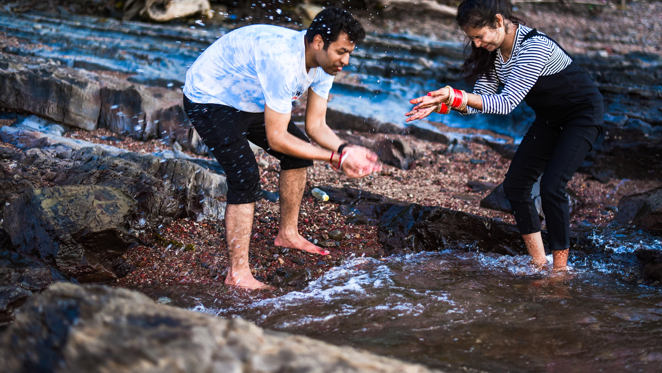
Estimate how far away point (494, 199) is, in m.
4.609
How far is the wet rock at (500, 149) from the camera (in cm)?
617.2
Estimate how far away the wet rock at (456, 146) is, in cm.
617.2
